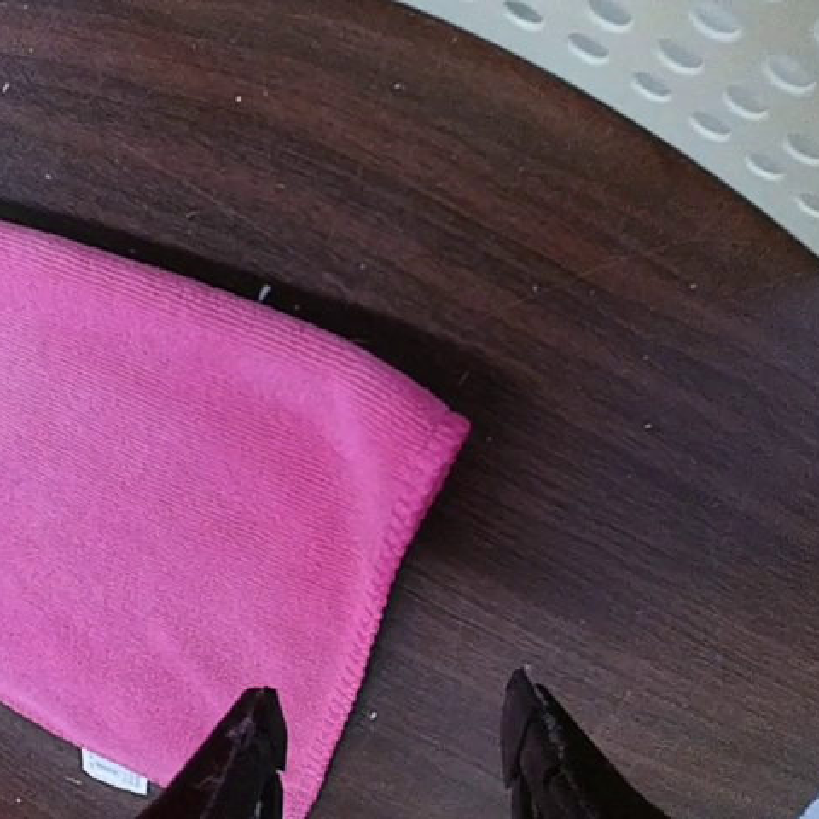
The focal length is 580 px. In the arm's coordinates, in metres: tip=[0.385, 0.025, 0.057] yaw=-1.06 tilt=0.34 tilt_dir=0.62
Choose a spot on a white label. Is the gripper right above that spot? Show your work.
White label: at (106, 772)
Where the gripper would land: (401, 614)
Error right in the picture ≈ -0.098 m
Error up in the picture ≈ -0.069 m
Picture right, in the arm's axes = (cos(yaw), sin(yaw)) = (cos(-1.06), sin(-1.06)) = (0.489, -0.872)
Picture up, in the arm's axes = (-sin(yaw), cos(yaw)) = (0.872, 0.489)
Move = error right × picture right + error up × picture up = -0.098 × (0.489, -0.872) + (-0.069) × (0.872, 0.489) = (-0.108, 0.052) m
Goal = tip + move = (0.385, 0.025) + (-0.108, 0.052) = (0.277, 0.077) m
Distance to move = √((-0.108)² + 0.052²) = 0.120 m
Lined up (within 0.02 m)? 0.120 ≥ 0.02, so no
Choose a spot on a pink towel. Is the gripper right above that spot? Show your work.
Pink towel: at (128, 493)
Where the gripper would land: (401, 614)
Error right in the picture ≈ -0.067 m
Error up in the picture ≈ 0.030 m
Picture right, in the arm's axes = (cos(yaw), sin(yaw)) = (cos(-1.06), sin(-1.06)) = (0.489, -0.872)
Picture up, in the arm's axes = (-sin(yaw), cos(yaw)) = (0.872, 0.489)
Move = error right × picture right + error up × picture up = -0.067 × (0.489, -0.872) + 0.030 × (0.872, 0.489) = (-0.007, 0.073) m
Goal = tip + move = (0.385, 0.025) + (-0.007, 0.073) = (0.378, 0.098) m
Distance to move = √((-0.007)² + 0.073²) = 0.073 m
Lined up (within 0.02 m)? 0.073 ≥ 0.02, so no
